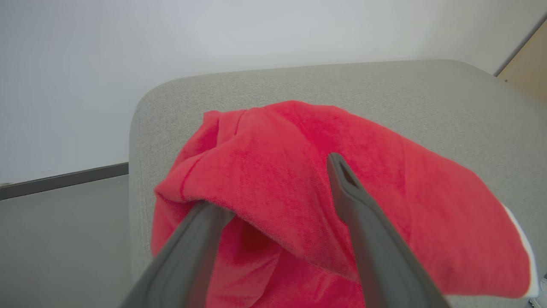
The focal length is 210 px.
distance camera pixel x=55, y=220 About 480 mm
in the picture how much farther away pixel x=456, y=77 is than pixel x=434, y=96 About 84 mm
How far is pixel x=498, y=110 from me, looking through this camera? About 438 mm
How far does the camera sit from pixel x=39, y=143? About 486 mm
How far away from the viewer does pixel x=228, y=58 sit? About 484 mm
How far does the camera sit from pixel x=478, y=26? About 650 mm
